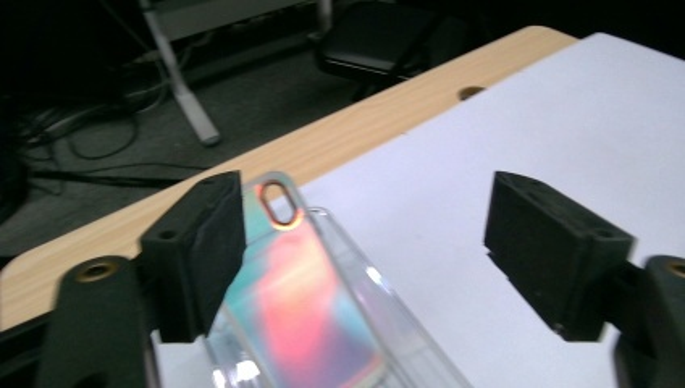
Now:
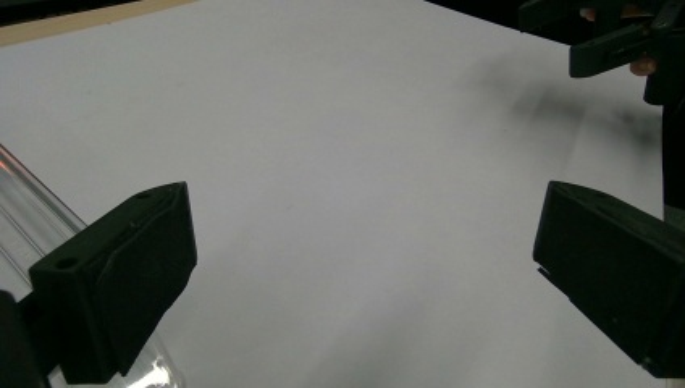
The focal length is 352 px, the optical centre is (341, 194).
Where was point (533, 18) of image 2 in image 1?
out of view
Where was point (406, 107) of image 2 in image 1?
out of view
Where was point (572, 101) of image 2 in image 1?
out of view
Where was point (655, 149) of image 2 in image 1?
out of view
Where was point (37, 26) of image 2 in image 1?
[338, 123]
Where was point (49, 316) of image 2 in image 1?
on the gripper
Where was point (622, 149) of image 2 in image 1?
out of view
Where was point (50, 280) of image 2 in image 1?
on the gripper
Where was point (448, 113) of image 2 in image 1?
out of view
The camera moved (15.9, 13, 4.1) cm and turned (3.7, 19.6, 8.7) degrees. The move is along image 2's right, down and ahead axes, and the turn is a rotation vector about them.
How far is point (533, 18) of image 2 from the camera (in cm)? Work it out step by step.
Match in image 1: out of view, so can't triangulate
Depth by eye ~ 31.4 cm
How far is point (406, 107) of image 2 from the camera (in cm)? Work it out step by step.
Match in image 1: out of view, so can't triangulate
Depth by eye ~ 30.8 cm
